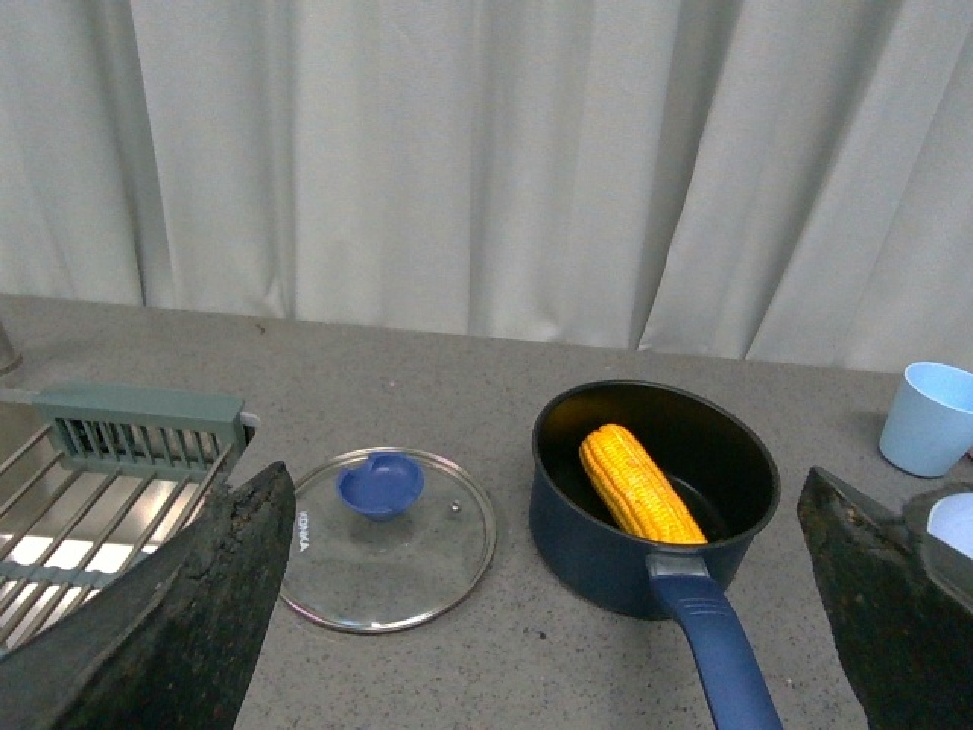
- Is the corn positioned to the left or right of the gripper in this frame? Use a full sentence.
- The lateral correction needed for the corn is to the right.
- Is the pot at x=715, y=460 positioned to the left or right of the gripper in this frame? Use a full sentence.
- The lateral correction needed for the pot is to the right.
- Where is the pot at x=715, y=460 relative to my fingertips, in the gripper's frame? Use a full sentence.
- The hand-frame displacement from the fingertips to the pot at x=715, y=460 is 17.1 cm right, 22.9 cm down and 29.9 cm forward.
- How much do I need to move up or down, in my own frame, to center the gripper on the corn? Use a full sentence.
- Aligning the fingers with the corn, as seen in the wrist camera, takes a vertical move of 21.6 cm down.
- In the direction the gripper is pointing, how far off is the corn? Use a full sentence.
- Counting only the direction the gripper points, the corn is ahead of the jaw tips by 23.0 cm.
